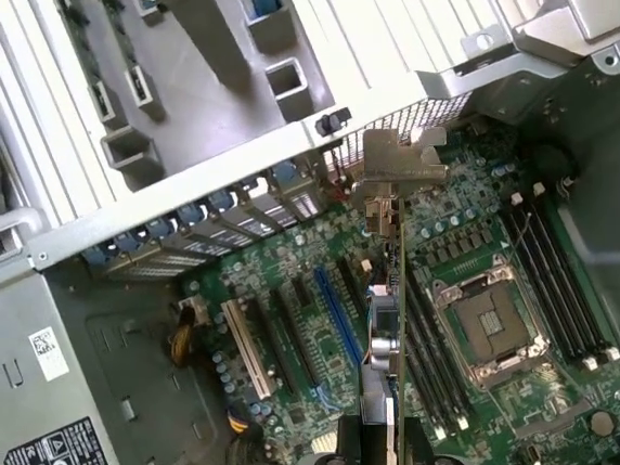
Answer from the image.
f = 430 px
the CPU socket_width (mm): 76
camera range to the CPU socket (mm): 360
